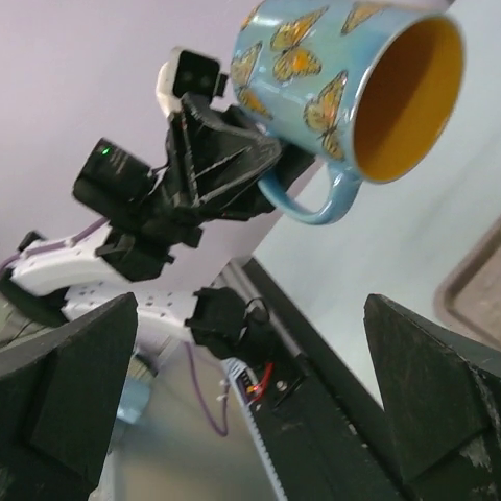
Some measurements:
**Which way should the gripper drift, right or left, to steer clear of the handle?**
Left.

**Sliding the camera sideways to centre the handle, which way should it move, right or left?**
Right.

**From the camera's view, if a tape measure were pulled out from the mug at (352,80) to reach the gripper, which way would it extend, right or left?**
Left.

